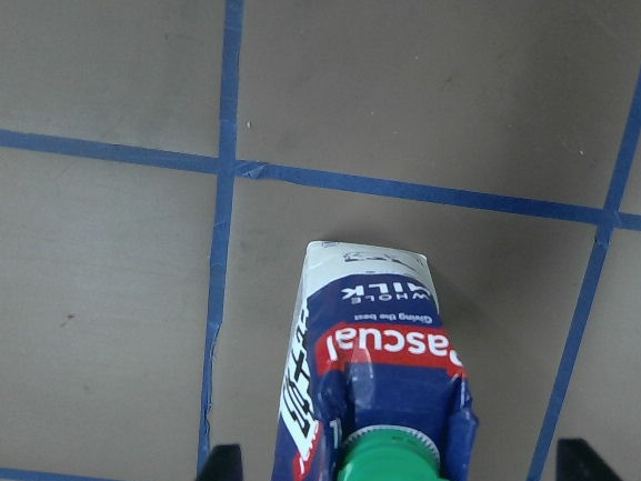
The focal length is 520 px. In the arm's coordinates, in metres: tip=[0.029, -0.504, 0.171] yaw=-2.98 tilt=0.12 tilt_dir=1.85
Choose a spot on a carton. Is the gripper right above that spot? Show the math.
Carton: at (371, 378)
Where the gripper would land: (395, 452)
Offset right in the image ~ -0.006 m
Offset up in the image ~ 0.022 m
Image right, in the arm's axes = (cos(yaw), sin(yaw)) = (cos(-2.98), sin(-2.98)) = (-0.987, -0.161)
Image up, in the arm's axes = (-sin(yaw), cos(yaw)) = (0.161, -0.987)
Move = offset right * image right + offset up * image up = -0.006 * (-0.987, -0.161) + 0.022 * (0.161, -0.987) = (0.009, -0.021) m
Target = tip + move = (0.029, -0.504) + (0.009, -0.021) = (0.038, -0.525) m
Distance to move = sqrt(0.009**2 + (-0.021)**2) = 0.023 m
Lined up (within 0.02 m)? 0.023 >= 0.02, so no
